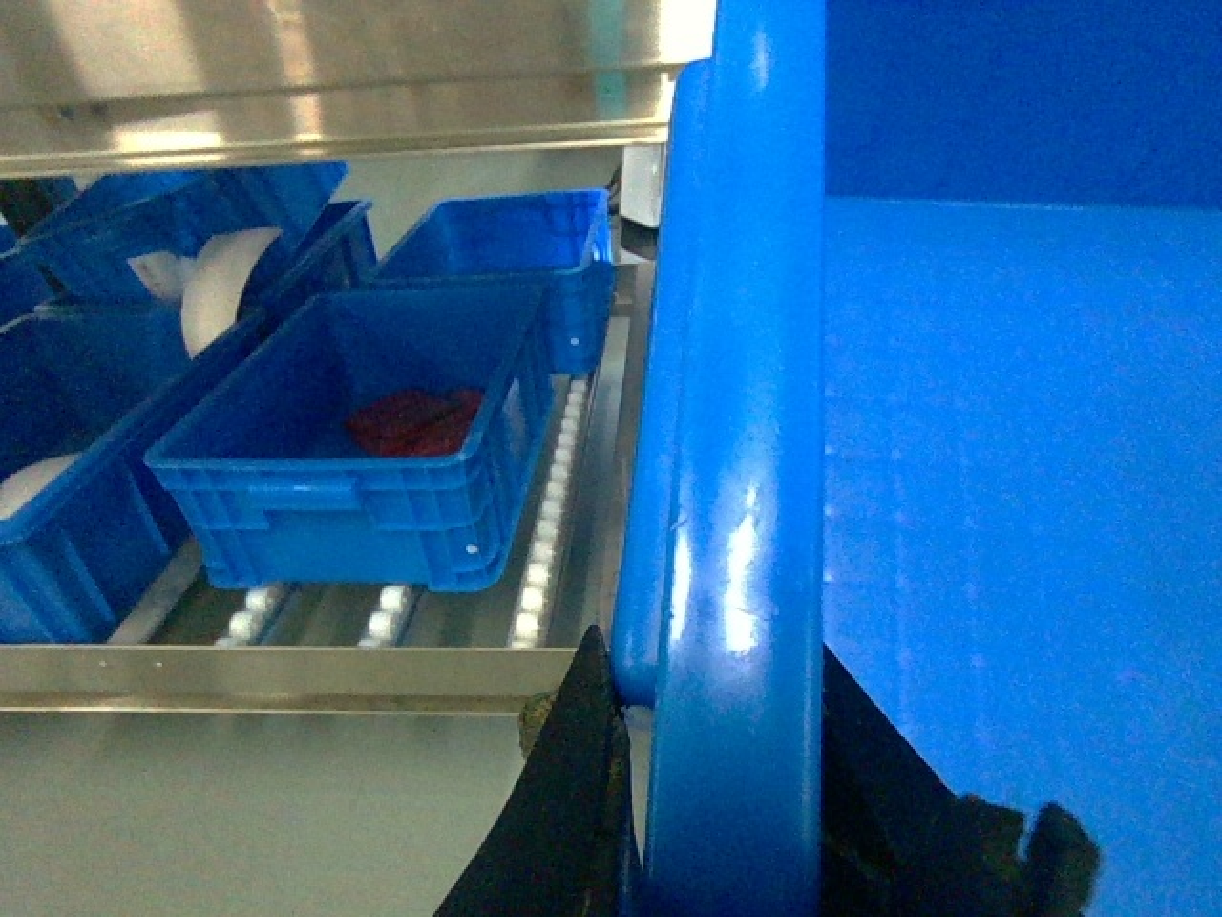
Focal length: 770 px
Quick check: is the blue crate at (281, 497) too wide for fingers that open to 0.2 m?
yes
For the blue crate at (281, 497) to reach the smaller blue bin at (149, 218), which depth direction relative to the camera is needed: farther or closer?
farther
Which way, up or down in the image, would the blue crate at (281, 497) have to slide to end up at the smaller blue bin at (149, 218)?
up
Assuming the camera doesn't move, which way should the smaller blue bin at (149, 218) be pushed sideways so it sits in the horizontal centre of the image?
right
